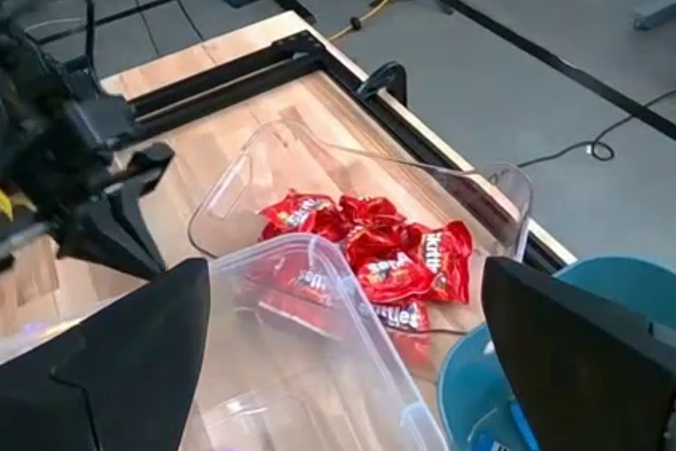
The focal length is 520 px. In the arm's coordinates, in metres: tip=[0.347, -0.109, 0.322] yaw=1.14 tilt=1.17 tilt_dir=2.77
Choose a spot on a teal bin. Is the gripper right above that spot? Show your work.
Teal bin: pixel (627, 280)
Where the gripper would land: below the picture
Gap right in the picture ≈ 0.177 m
Gap up in the picture ≈ 0.144 m
Picture right, in the arm's axes = (cos(yaw), sin(yaw)) = (cos(1.14), sin(1.14)) = (0.418, 0.909)
Picture up, in the arm's axes = (-sin(yaw), cos(yaw)) = (-0.909, 0.418)
Move = gap right * picture right + gap up * picture up = 0.177 * (0.418, 0.909) + 0.144 * (-0.909, 0.418) = (-0.057, 0.221) m
Target = tip + move = (0.347, -0.109) + (-0.057, 0.221) = (0.290, 0.112) m
Distance to move = sqrt((-0.057)^2 + 0.221^2) = 0.228 m
Lined up (within 0.02 m)? 0.228 >= 0.02, so no
